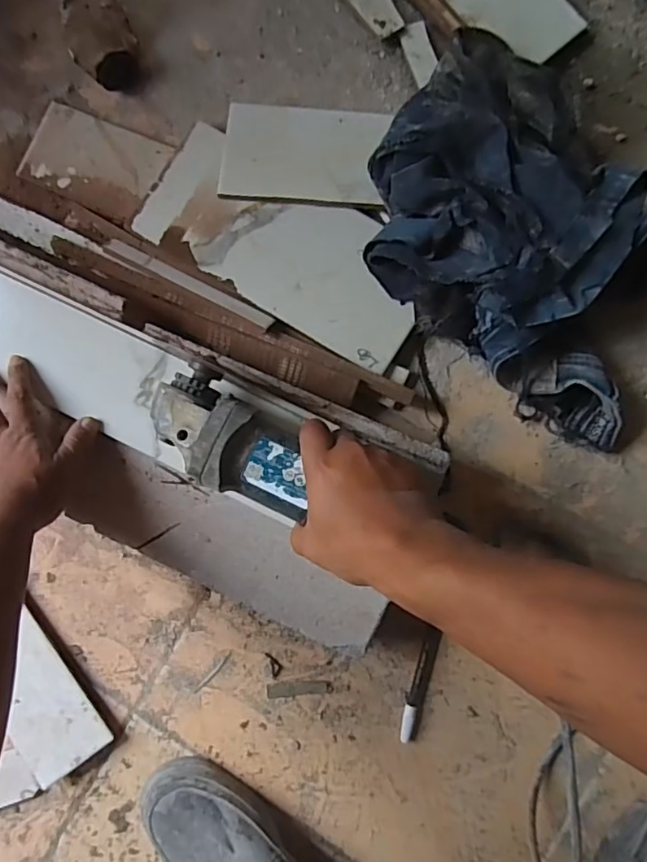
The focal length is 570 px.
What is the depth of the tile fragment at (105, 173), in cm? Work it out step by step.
Edge pixels: (35, 131), (152, 189)
Actual size ≈ 13.6 cm
Size in pixels = sqrt((152 - 35)^2 + (189 - 131)^2) = 131 px
Distance = focal length * actual size / size in pixels = 570 * 13.6 / 131 = 59.2 cm
